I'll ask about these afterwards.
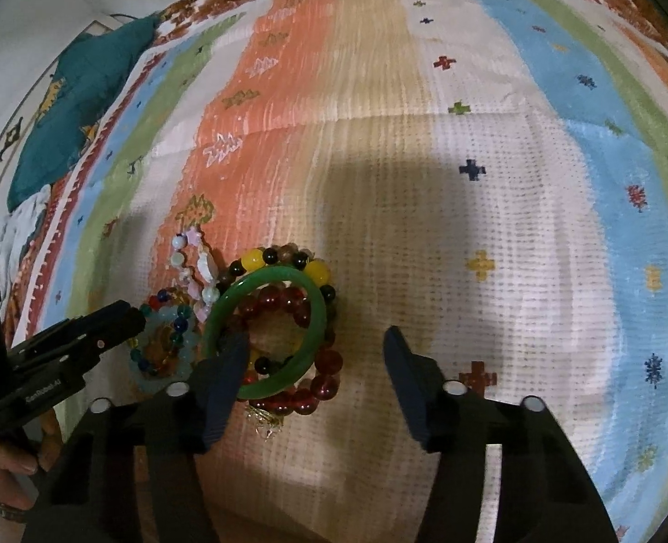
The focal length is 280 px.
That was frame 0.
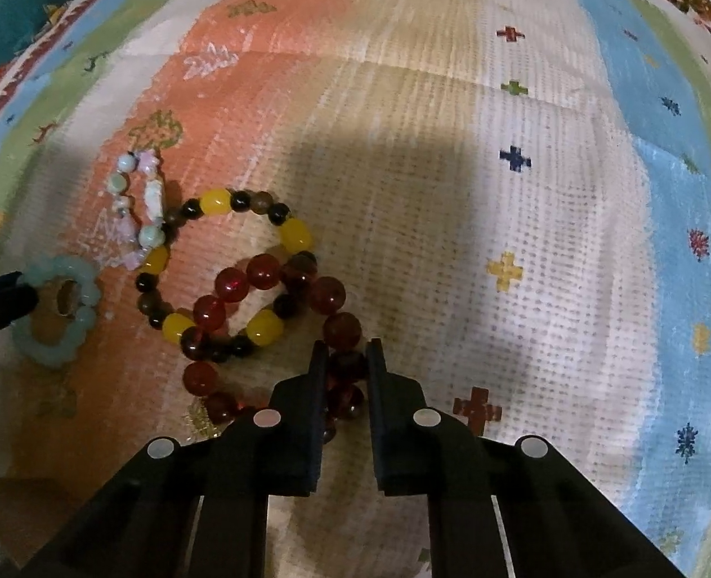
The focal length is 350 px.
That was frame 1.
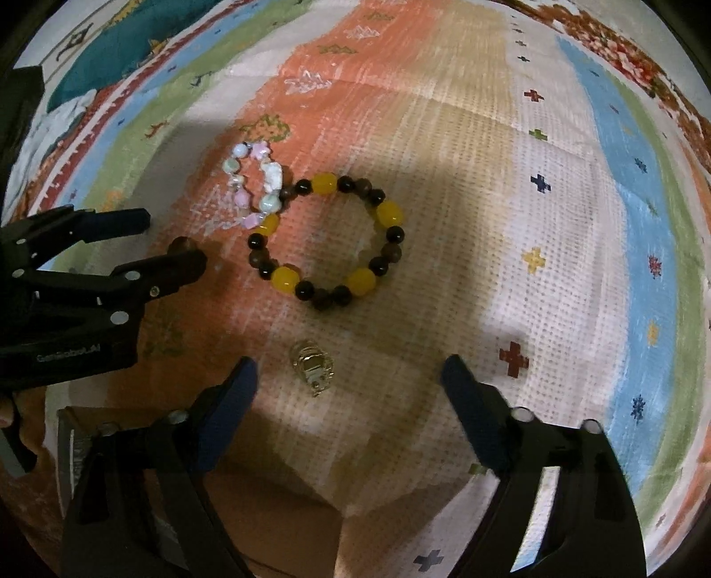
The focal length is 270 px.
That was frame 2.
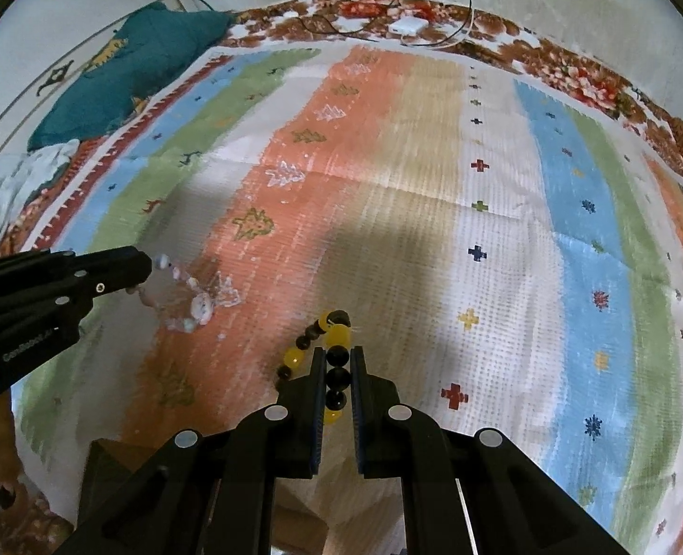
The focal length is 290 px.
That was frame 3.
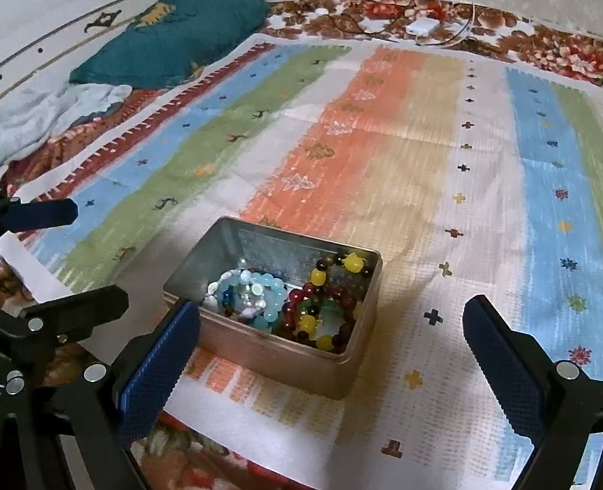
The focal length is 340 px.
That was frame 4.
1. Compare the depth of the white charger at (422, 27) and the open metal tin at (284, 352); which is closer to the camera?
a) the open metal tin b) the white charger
a) the open metal tin
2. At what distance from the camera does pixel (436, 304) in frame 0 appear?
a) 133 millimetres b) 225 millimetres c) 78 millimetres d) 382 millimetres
a) 133 millimetres
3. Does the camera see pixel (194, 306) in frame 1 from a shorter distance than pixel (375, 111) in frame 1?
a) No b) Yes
b) Yes
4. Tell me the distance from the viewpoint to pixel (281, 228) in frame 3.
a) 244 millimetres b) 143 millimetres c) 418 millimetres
a) 244 millimetres
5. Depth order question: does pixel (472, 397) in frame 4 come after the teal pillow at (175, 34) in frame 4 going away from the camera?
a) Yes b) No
b) No
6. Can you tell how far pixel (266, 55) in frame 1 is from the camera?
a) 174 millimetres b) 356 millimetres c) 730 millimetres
a) 174 millimetres
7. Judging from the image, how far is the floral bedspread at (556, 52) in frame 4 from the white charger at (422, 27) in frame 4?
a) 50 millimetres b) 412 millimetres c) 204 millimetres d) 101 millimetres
b) 412 millimetres
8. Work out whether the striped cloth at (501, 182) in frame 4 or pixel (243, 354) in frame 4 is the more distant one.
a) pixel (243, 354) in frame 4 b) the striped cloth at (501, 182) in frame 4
b) the striped cloth at (501, 182) in frame 4
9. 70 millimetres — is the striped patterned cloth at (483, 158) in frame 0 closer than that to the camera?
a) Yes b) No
b) No
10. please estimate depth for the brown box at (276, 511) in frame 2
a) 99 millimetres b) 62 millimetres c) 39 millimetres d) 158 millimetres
a) 99 millimetres
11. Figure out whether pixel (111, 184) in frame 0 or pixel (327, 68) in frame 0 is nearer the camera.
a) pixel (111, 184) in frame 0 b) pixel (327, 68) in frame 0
b) pixel (327, 68) in frame 0
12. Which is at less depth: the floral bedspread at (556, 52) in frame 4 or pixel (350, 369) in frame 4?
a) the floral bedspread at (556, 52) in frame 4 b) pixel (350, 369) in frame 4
b) pixel (350, 369) in frame 4
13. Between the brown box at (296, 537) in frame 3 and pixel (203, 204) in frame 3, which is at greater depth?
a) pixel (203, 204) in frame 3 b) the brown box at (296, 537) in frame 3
a) pixel (203, 204) in frame 3
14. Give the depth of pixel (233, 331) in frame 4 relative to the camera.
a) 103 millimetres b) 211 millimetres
b) 211 millimetres
